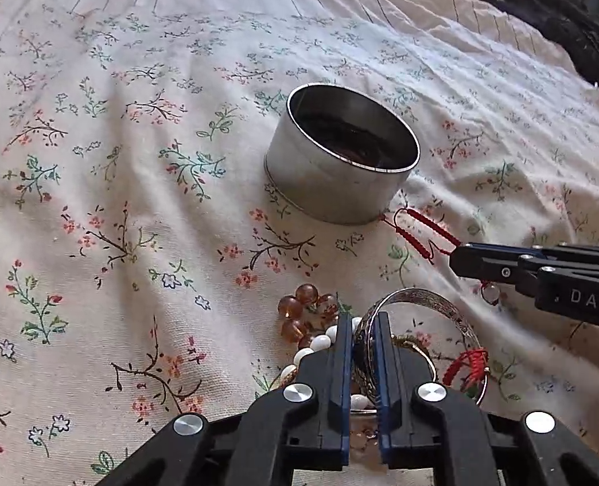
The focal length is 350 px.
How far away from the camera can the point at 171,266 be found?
17.2 cm

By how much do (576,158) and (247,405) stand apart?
45.4cm

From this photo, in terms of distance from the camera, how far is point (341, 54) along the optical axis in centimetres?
38.0

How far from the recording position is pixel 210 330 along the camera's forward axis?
15.3cm

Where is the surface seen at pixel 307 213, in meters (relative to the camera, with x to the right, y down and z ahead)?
(0.005, -0.019, 0.229)

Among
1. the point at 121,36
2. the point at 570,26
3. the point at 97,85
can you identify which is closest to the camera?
the point at 97,85

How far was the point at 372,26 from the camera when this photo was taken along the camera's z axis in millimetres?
468

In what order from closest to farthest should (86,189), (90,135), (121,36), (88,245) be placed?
(88,245)
(86,189)
(90,135)
(121,36)

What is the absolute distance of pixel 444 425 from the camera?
0.065m

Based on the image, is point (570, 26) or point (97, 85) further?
point (570, 26)

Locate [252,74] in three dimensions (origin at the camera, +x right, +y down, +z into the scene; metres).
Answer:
(-0.050, -0.163, 0.317)

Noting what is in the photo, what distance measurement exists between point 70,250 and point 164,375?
9.5cm

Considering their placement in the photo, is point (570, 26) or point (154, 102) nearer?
point (154, 102)

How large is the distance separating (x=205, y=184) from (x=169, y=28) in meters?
0.323

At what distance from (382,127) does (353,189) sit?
0.282 ft

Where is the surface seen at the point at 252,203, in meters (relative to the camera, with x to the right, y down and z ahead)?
(-0.029, -0.024, 0.214)

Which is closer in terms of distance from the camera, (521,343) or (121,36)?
(521,343)

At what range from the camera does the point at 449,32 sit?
1.805ft

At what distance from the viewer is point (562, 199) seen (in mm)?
249

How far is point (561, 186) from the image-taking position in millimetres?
258

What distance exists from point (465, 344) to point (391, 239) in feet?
0.272

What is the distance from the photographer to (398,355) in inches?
3.84
